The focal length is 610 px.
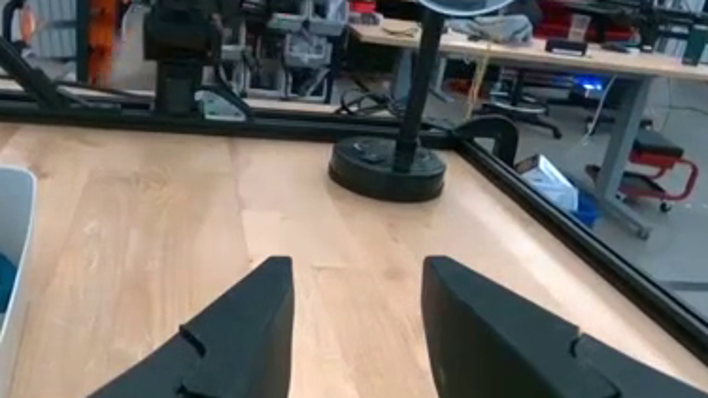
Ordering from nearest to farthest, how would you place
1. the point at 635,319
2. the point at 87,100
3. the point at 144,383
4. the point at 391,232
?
the point at 144,383, the point at 635,319, the point at 391,232, the point at 87,100

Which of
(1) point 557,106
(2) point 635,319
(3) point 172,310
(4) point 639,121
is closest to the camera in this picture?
(3) point 172,310

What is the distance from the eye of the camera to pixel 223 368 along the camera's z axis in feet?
0.21

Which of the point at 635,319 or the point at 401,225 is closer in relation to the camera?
the point at 635,319

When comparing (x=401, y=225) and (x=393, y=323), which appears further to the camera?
(x=401, y=225)

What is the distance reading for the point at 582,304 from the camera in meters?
0.49

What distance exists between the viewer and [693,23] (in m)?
2.97

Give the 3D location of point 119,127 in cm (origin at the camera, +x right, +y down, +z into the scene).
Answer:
(-27.8, -8.5, 70.2)

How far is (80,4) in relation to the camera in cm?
232.2

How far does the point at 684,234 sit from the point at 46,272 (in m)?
2.95

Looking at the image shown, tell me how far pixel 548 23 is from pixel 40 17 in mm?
2642

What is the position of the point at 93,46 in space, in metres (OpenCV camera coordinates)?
(-1.073, -0.629, 2.413)

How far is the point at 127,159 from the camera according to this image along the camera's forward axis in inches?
24.33

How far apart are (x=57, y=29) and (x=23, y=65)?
207.4cm

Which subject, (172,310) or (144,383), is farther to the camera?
(172,310)

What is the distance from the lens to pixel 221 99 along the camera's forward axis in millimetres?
780

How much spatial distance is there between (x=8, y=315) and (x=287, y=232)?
275 mm

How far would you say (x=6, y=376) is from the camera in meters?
0.29

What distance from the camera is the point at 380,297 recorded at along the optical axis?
45.4 cm

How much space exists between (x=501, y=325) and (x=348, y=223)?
48.3 centimetres

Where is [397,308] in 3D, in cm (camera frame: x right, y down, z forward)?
(2.9, 7.7, 44.4)

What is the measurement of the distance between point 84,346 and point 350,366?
157mm

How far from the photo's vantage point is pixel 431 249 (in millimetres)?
540
